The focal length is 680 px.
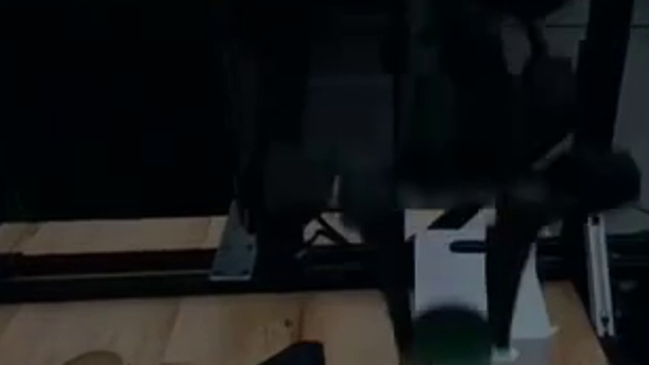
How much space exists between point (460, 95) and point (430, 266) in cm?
46.1

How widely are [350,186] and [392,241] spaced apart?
0.033m

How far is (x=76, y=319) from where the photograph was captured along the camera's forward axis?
2.713 feet

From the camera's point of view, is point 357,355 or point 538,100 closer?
point 538,100

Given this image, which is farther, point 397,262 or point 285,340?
point 285,340

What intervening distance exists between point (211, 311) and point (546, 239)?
41.9 cm

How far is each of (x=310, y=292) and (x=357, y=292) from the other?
0.184ft

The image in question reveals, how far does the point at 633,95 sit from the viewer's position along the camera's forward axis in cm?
327.8

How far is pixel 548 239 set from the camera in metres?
0.832

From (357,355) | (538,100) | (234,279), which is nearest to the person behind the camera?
(538,100)

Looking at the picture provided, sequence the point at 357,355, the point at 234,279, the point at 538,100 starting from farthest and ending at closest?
the point at 234,279
the point at 357,355
the point at 538,100

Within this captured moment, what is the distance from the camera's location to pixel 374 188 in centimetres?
32.6

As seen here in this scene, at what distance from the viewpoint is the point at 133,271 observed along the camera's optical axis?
0.886m

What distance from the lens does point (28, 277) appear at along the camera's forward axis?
88.5 centimetres

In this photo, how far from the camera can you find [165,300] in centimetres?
84.7

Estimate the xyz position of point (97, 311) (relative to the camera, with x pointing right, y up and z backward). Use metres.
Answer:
(-0.260, -0.152, -0.840)

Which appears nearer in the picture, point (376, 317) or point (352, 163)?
point (352, 163)

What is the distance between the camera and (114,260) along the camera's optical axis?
90.8 centimetres

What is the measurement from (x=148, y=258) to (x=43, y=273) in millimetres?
121

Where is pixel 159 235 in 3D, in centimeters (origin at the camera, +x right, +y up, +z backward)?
(-21.6, -7.3, -96.2)

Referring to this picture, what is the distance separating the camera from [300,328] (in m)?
0.779

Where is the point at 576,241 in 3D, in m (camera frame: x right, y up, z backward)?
(0.300, -0.069, -0.779)

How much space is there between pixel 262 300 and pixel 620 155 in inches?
22.41
